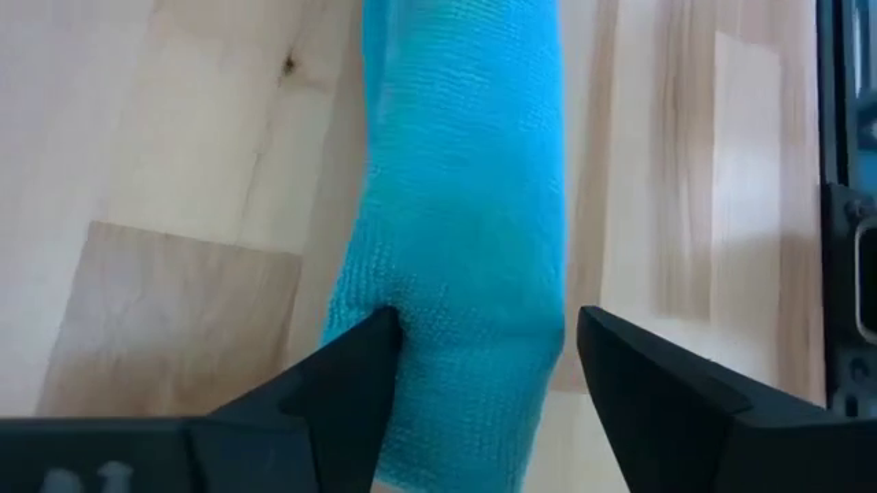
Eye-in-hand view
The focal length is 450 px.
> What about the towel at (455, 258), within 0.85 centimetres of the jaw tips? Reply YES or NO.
NO
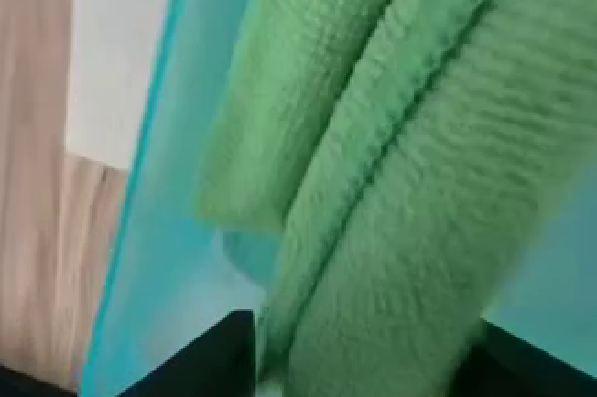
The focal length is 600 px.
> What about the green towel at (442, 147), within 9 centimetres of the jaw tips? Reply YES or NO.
YES
